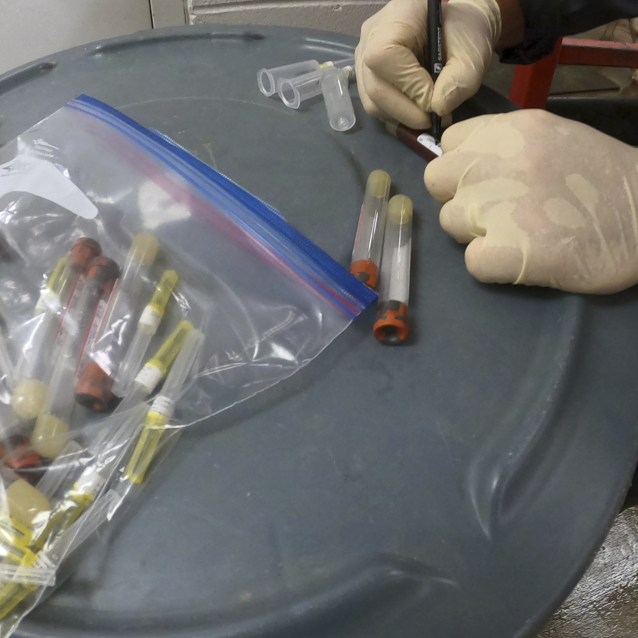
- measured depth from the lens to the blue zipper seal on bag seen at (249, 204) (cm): 51
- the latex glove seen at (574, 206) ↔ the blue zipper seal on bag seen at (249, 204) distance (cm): 22
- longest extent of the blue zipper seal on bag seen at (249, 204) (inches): 9
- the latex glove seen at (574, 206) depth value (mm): 487
